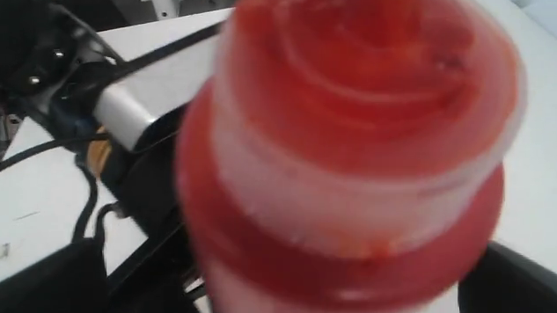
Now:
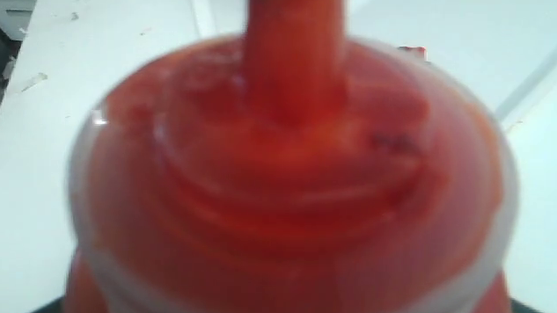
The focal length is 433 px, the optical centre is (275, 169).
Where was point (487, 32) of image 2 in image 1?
out of view
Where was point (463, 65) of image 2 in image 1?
out of view
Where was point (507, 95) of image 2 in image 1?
out of view
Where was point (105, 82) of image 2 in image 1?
out of view
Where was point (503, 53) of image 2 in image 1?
out of view
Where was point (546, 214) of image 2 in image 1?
out of view
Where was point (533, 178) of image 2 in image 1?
out of view
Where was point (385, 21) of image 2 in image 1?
out of view
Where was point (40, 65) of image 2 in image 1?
out of view
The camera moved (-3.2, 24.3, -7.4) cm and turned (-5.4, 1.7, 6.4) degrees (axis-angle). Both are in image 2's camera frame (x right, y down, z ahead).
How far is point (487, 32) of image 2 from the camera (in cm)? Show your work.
In image 1: out of view, so can't triangulate
Estimated depth ≈ 33.1 cm
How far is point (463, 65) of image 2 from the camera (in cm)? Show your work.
In image 1: out of view, so can't triangulate
Estimated depth ≈ 31.3 cm
